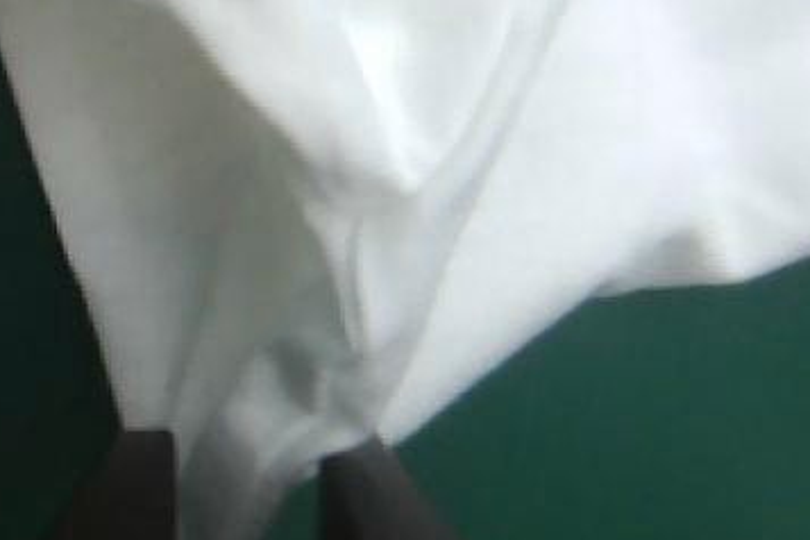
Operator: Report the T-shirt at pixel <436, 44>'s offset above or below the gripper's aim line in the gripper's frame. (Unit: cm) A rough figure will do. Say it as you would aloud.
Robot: up by five centimetres
